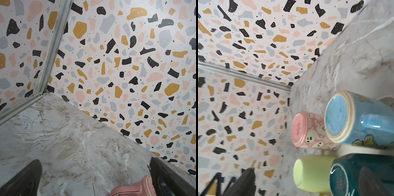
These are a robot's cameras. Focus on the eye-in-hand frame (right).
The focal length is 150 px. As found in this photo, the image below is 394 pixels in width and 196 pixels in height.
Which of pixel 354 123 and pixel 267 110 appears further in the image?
pixel 267 110

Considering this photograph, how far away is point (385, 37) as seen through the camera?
0.324 meters

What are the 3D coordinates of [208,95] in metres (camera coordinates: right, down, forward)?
(-0.464, -0.013, 0.840)

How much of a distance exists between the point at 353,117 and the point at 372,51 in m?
0.225

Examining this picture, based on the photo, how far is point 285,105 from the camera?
0.982 metres

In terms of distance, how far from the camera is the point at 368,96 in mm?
339

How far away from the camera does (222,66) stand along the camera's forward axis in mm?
869

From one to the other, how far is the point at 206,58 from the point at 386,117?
2.939ft

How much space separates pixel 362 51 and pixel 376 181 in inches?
14.90

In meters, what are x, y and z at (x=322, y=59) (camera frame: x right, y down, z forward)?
(0.114, -0.155, 0.623)

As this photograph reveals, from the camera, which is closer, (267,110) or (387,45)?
(387,45)

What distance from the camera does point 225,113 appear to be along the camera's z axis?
84.8 cm

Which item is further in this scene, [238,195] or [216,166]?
[216,166]

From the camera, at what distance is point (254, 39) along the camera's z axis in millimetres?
658

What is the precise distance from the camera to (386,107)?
0.240m

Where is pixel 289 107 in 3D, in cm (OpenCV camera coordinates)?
(-4.1, 5.6, 98.6)

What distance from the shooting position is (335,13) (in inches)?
19.50

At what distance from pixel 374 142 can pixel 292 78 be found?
72.2 cm

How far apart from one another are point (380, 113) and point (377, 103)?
0.061 feet

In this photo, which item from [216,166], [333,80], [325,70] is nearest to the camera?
[333,80]

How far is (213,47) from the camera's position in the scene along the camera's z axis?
0.733 metres

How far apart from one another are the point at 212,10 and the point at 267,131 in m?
0.607

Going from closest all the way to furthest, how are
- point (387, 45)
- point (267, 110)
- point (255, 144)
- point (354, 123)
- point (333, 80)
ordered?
point (354, 123), point (387, 45), point (333, 80), point (255, 144), point (267, 110)
